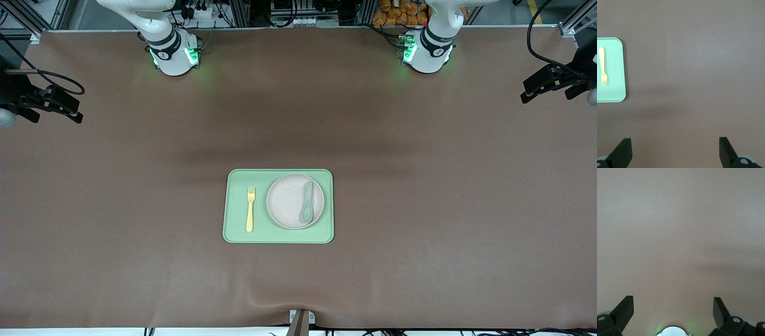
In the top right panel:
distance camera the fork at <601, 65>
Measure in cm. Looks like 62.4 centimeters.
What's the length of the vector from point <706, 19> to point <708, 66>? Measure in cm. 19.0 centimeters or so.
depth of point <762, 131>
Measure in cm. 63.6 centimeters.
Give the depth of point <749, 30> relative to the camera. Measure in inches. About 23.3 inches.
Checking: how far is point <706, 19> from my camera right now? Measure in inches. About 23.3 inches.
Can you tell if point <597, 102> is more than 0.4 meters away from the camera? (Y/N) Y
